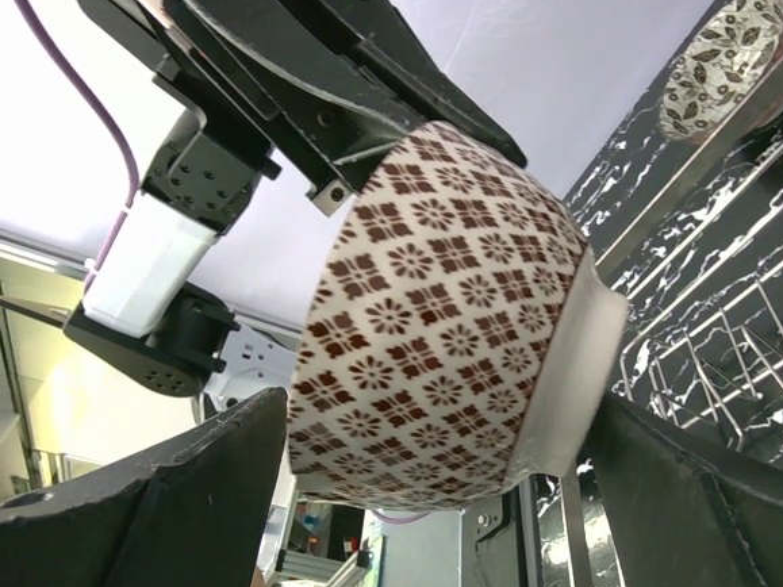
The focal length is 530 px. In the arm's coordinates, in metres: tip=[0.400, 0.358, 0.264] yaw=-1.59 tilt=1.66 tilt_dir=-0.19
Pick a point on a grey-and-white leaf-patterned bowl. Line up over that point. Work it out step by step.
Grey-and-white leaf-patterned bowl: at (752, 30)
Where the gripper would land: right of the image
Gap right in the image ≈ 0.143 m, after correcting for the viewing angle (in raw pixels, the point is left of the landing spot)
Gap up in the image ≈ 0.363 m
Image right, in the arm's axes = (cos(yaw), sin(yaw)) = (cos(-1.59), sin(-1.59)) = (-0.019, -1.000)
Image up, in the arm's axes = (-sin(yaw), cos(yaw)) = (1.000, -0.019)
Move = gap right × image right + gap up × image up = 0.143 × (-0.019, -1.000) + 0.363 × (1.000, -0.019) = (0.360, -0.150) m
Target = tip + move = (0.400, 0.358) + (0.360, -0.150) = (0.760, 0.208) m
Distance to move = √(0.360² + (-0.150)²) = 0.390 m
Lined up before the move (within 0.02 m)? 0.390 ≥ 0.02, so no
